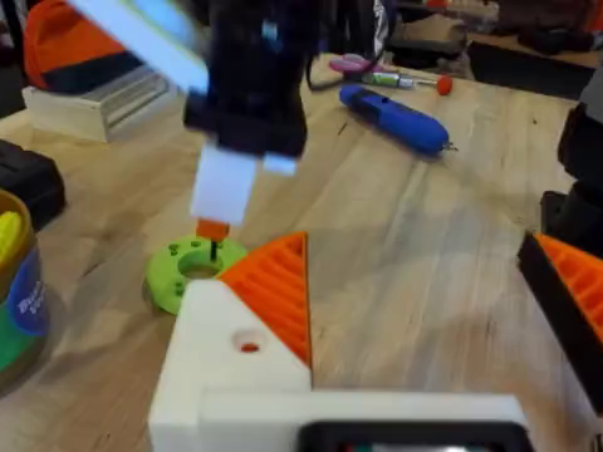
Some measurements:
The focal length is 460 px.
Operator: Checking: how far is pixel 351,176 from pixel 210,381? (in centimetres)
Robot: 45.9 centimetres.
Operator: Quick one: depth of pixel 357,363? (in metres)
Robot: 0.344 metres.
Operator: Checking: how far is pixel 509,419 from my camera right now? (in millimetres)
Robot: 104 millimetres.
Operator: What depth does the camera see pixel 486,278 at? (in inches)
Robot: 17.0 inches.
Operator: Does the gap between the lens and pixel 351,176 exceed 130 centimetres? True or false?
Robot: False.
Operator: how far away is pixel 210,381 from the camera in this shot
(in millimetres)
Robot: 130 millimetres.
